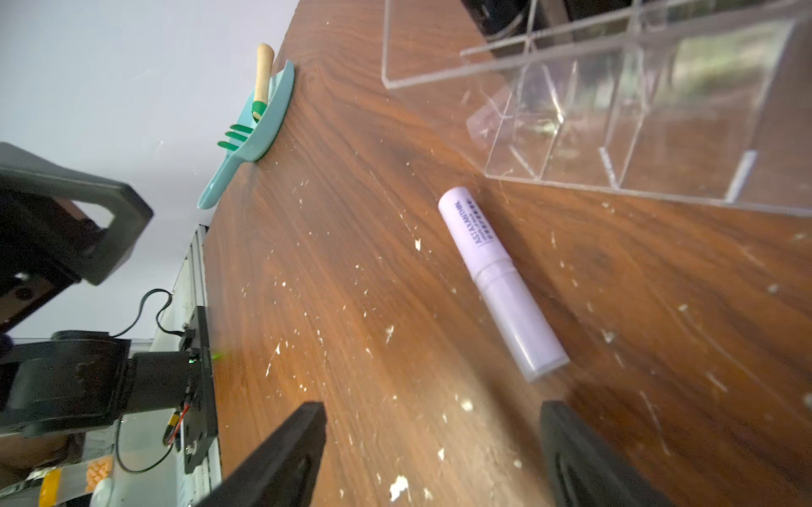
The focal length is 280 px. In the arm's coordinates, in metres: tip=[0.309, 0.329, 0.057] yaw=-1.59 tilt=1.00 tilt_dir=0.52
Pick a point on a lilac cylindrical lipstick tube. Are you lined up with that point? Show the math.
Lilac cylindrical lipstick tube: at (528, 335)
Where the gripper would land if lowered straight down: (476, 403)
Offset right in the picture ≈ 0.032 m
Offset up in the picture ≈ 0.025 m
Picture right, in the arm's axes = (cos(yaw), sin(yaw)) = (cos(-1.59), sin(-1.59)) = (-0.019, -1.000)
Picture up, in the arm's axes = (-sin(yaw), cos(yaw)) = (1.000, -0.019)
Move = offset right · picture right + offset up · picture up = 0.032 · (-0.019, -1.000) + 0.025 · (1.000, -0.019) = (0.024, -0.032) m
Target = tip + move = (0.309, 0.329) + (0.024, -0.032) = (0.333, 0.297) m
Length of the move = √(0.024² + (-0.032)²) = 0.040 m
Lined up (within 0.02 m)? 0.040 ≥ 0.02, so no
